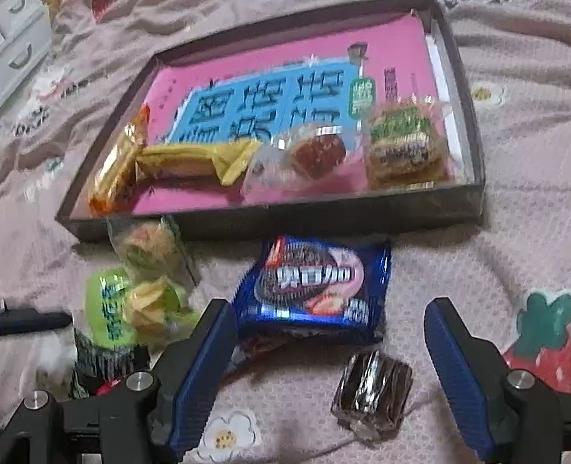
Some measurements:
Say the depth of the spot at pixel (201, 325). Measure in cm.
Around 10.5 cm.

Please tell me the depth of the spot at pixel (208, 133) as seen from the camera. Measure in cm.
Around 29.7 cm.

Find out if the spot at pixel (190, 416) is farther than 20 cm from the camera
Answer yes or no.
No.

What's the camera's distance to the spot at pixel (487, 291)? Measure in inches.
Around 6.1 in.

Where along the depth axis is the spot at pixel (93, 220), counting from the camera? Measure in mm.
Around 243 mm.

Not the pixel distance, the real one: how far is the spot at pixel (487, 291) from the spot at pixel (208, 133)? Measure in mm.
Around 237 mm.

